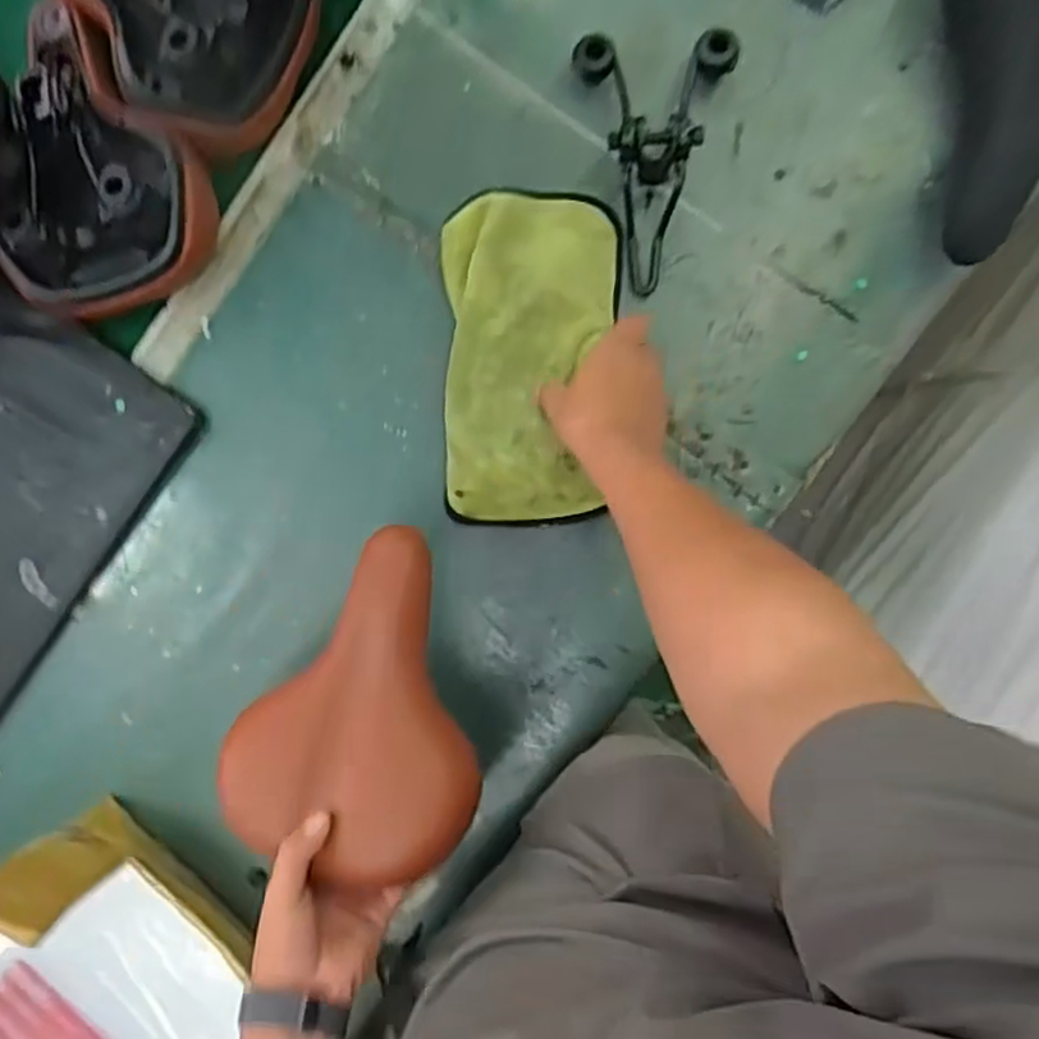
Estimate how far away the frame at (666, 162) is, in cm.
68.2
